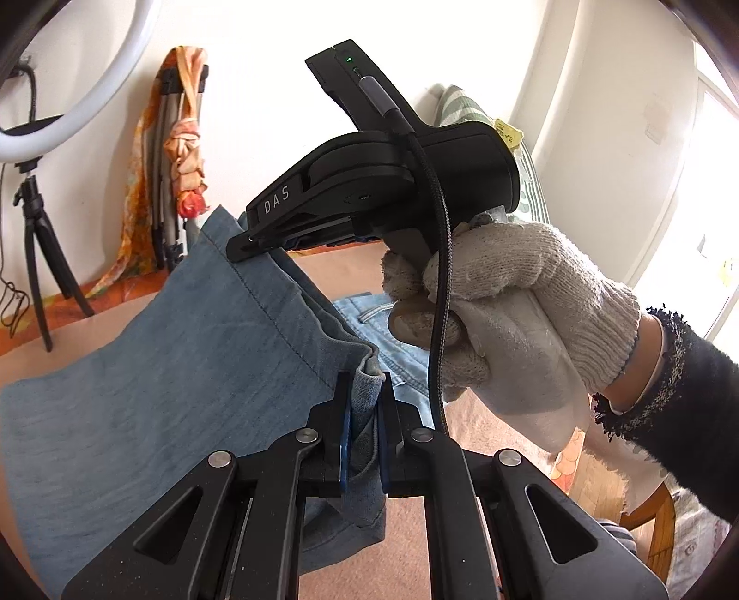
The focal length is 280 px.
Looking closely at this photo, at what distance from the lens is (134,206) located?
0.939ft

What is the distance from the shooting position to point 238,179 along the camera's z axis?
1.437ft

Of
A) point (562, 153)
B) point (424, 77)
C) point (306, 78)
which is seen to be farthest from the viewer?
point (562, 153)

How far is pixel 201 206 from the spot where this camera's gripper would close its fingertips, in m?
0.351

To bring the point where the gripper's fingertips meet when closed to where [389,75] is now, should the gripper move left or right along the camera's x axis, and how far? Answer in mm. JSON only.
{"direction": "right", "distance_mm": 49}

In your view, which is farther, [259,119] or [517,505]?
[259,119]

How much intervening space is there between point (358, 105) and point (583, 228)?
108.2 cm

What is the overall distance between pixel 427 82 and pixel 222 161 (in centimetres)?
52.9

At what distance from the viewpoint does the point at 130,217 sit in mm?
291

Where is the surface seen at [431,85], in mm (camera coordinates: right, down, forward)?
(164, -570, 558)

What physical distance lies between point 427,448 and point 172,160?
1.258ft

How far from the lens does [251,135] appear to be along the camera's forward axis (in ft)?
1.297

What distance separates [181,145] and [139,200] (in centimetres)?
11.6

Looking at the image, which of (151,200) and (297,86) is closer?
(151,200)

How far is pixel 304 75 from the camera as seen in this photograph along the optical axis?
0.368 meters

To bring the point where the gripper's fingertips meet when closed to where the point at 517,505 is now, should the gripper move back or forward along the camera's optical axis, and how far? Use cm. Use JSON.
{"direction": "back", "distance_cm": 8.2}

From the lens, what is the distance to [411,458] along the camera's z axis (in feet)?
0.240

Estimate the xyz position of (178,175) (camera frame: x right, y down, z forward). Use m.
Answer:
(-0.237, -0.165, 0.274)

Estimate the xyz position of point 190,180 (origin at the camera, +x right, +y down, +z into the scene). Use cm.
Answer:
(-22.9, -16.3, 29.3)

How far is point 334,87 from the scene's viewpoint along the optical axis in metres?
0.132

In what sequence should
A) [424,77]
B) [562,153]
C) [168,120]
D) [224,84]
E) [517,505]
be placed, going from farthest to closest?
[562,153]
[424,77]
[224,84]
[168,120]
[517,505]

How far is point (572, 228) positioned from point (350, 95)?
3.561 feet

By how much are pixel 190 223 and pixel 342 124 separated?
1.199ft

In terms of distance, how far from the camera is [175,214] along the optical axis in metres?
0.316

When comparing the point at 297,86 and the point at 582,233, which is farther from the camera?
the point at 582,233

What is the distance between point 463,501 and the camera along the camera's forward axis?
51mm

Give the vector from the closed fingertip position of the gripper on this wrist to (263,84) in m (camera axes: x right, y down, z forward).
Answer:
(-0.169, -0.396, 0.205)
